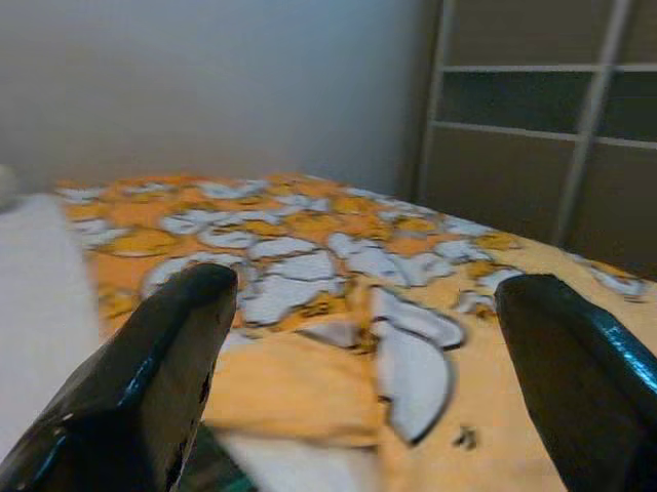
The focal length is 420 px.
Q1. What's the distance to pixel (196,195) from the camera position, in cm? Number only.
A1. 111.7

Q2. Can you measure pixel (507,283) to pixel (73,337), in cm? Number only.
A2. 55.4

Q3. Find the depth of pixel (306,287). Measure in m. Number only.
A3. 0.658

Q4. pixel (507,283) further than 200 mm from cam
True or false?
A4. False.

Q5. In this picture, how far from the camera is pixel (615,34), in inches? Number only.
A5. 51.3

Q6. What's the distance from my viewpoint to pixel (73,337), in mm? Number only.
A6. 512

